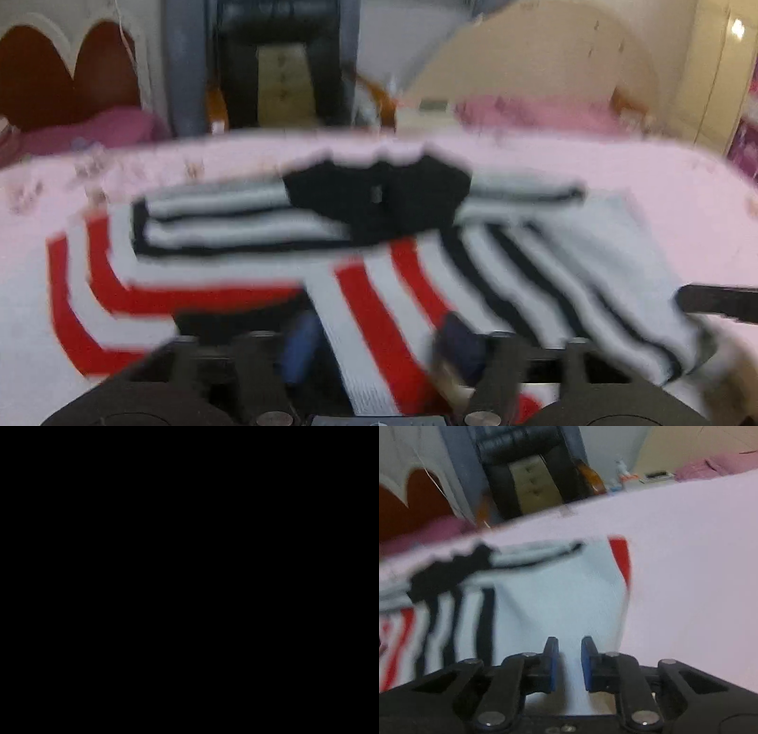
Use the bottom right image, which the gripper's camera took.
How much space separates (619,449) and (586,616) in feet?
4.880

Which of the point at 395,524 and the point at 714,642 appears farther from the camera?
the point at 395,524

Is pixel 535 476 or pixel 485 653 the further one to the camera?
pixel 535 476

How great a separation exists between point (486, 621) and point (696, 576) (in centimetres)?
19.6

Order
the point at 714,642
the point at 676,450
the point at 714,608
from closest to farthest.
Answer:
1. the point at 714,642
2. the point at 714,608
3. the point at 676,450

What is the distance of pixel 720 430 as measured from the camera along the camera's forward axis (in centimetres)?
119.0

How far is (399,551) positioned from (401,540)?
0.696 ft

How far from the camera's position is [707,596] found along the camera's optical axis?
19.2 centimetres

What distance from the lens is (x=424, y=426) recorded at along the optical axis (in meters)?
1.284

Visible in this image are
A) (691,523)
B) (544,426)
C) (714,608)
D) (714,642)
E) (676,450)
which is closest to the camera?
(714,642)

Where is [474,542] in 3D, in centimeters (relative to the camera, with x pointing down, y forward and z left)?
(-5.8, 38.7, 14.7)

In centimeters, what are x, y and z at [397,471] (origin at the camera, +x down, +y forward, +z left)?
(-76.2, 142.6, 119.3)

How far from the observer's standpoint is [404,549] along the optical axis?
1.451 metres

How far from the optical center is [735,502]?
0.293m

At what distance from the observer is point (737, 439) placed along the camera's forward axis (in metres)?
1.200

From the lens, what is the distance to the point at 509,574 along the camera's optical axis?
0.969 feet

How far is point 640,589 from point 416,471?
176.1cm

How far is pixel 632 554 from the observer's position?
262mm

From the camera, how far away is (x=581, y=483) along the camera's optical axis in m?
1.302

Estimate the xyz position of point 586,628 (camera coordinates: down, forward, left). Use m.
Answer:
(0.037, 0.198, -0.014)

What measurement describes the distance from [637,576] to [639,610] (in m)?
0.041

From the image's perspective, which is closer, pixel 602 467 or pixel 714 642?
pixel 714 642

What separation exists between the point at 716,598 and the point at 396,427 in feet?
6.450
